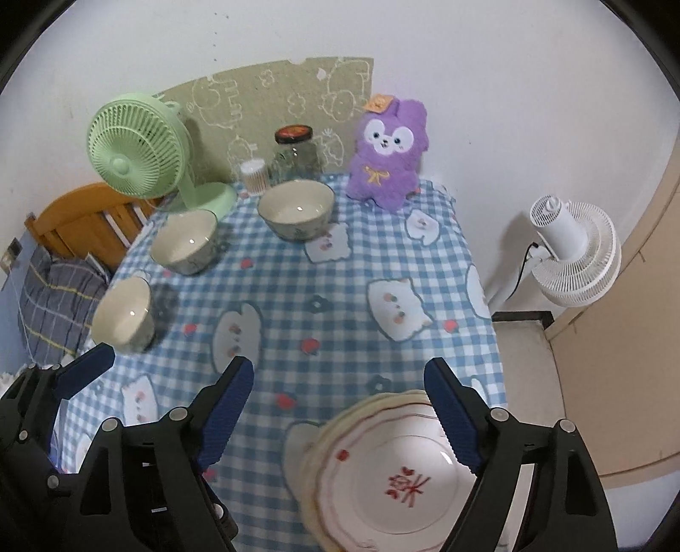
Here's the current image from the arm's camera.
Operator: Distance from camera: which is greater, the spot at 126,285 or the spot at 454,498?
Robot: The spot at 126,285 is the more distant one.
Operator: How far back from the lens is the spot at 505,267? A rough figure will do.
Robot: Its depth is about 80 cm.
Operator: Please compare the spot at 215,237 and the spot at 153,363 and say which is nearer to the camera.
Robot: The spot at 153,363 is closer to the camera.
